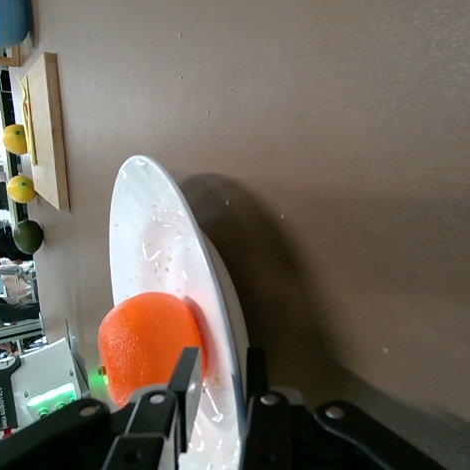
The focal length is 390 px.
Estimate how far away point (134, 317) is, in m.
0.207
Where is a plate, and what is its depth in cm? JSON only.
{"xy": [161, 252], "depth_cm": 26.2}
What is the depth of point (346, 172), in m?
0.147
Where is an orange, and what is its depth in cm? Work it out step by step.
Location: (145, 332)
Opposite edges: (102, 364), (193, 316)
Size in pixels = sqrt((193 - 102)^2 + (364 - 316)^2) = 103 px
True size: about 5.6 cm
Distance from the camera = focal length * true size / size in pixels = 390 * 5.6 / 103 = 21.2 cm
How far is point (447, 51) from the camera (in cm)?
11.1
